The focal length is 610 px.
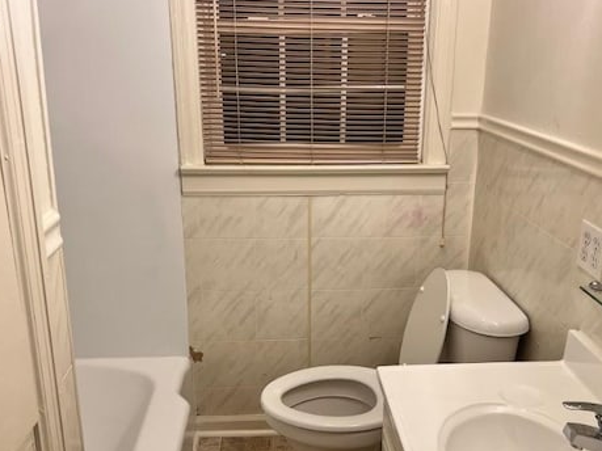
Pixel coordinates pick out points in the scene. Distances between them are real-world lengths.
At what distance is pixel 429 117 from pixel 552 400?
1137 millimetres

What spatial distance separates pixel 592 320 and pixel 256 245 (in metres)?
1.18

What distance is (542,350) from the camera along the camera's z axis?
165cm

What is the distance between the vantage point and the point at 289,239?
221 centimetres

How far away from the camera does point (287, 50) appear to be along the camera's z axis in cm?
206

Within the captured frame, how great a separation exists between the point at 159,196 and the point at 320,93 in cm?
66

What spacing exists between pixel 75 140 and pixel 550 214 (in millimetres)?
1520

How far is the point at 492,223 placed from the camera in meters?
2.02

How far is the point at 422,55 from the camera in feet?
6.88

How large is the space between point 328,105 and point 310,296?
70 centimetres

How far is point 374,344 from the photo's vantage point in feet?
7.73

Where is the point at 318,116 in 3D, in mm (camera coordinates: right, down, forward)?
(59, -378, 2137)

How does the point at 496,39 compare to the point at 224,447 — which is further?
the point at 224,447

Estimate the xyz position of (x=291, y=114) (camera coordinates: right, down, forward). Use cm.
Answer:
(-3, -38, 213)

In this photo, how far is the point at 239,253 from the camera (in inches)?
87.4

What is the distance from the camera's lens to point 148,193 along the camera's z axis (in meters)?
2.15

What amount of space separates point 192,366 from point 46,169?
4.77ft

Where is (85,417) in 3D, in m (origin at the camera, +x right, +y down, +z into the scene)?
(-0.77, 0.69, 2.17)

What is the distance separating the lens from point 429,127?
215 cm
